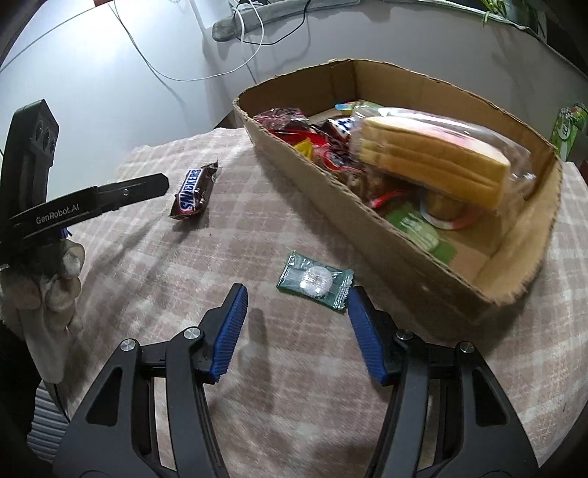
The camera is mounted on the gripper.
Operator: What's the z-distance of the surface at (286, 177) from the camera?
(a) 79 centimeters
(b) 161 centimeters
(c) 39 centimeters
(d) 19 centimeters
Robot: d
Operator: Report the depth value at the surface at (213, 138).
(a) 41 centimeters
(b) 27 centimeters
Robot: b
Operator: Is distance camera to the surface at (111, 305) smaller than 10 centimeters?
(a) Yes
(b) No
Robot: b
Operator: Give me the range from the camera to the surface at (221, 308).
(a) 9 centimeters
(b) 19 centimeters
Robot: a
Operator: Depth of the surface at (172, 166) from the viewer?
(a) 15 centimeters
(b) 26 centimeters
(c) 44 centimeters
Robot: b
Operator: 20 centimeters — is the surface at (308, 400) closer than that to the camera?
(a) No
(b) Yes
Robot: b
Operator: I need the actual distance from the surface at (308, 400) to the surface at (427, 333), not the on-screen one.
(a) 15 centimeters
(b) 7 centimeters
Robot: b
